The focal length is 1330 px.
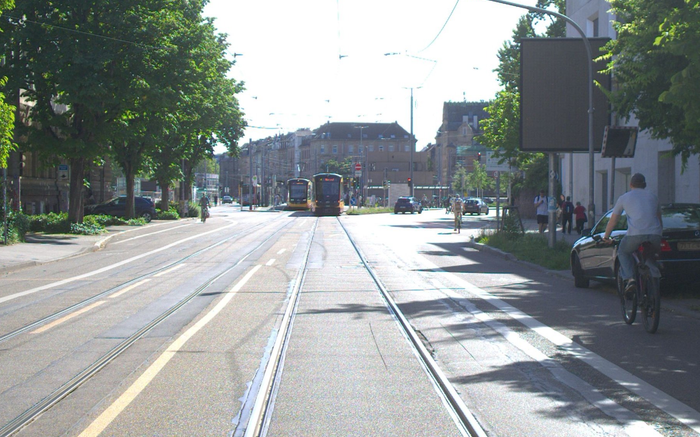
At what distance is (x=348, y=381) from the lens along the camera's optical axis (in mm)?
10963

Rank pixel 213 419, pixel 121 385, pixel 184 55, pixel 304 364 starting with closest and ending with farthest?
pixel 213 419 → pixel 121 385 → pixel 304 364 → pixel 184 55

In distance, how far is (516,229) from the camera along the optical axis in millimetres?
43049

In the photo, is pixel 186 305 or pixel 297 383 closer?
pixel 297 383

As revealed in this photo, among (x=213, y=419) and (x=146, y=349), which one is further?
(x=146, y=349)

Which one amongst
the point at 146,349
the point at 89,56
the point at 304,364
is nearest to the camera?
the point at 304,364

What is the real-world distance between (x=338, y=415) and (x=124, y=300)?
1046 cm

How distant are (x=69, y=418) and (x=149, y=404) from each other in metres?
0.65

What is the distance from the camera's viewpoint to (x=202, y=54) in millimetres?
55587

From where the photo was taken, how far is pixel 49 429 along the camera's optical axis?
8643 millimetres

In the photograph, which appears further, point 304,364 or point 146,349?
point 146,349

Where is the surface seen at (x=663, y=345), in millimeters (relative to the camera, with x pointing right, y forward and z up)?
(3212, 13587, -1296)

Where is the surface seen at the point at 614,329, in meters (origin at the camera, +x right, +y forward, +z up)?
(3.01, 15.10, -1.26)

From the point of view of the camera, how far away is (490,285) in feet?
73.0

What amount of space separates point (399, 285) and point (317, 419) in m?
13.2

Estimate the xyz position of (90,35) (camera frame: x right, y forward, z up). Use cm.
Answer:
(-1030, 5263, 721)

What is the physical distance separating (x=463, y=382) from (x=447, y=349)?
90.8 inches

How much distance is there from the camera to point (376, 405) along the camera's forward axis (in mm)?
9598

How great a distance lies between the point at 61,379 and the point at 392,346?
145 inches

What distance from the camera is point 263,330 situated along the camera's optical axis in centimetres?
1488

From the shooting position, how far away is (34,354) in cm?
1282

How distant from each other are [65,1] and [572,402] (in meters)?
49.9

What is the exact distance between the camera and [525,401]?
381 inches
